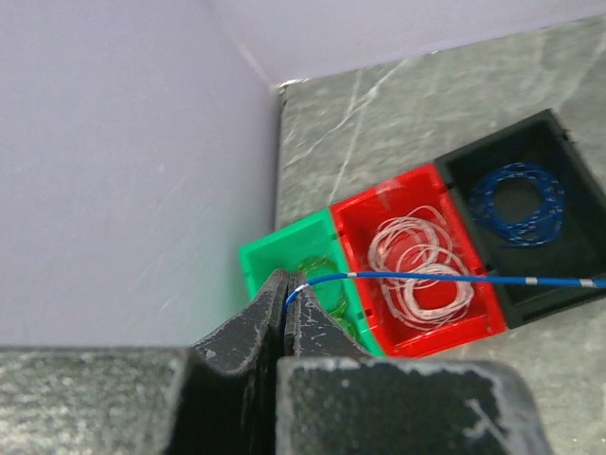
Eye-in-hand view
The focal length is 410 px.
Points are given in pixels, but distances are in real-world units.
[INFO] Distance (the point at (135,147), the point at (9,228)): 13.6 cm
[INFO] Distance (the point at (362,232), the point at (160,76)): 27.7 cm
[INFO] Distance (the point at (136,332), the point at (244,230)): 21.2 cm
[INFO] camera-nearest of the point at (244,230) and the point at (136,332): the point at (136,332)
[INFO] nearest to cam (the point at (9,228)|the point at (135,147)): the point at (9,228)
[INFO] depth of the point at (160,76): 41.6 cm
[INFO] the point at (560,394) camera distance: 39.1 cm
